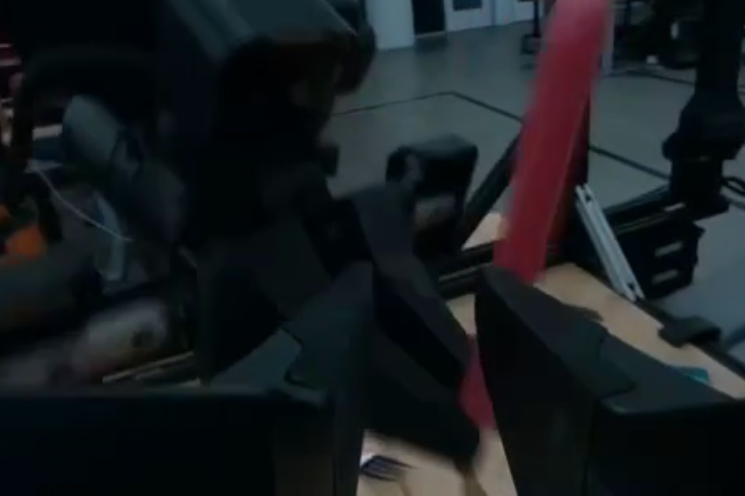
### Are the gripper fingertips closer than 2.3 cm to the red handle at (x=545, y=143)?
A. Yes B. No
B

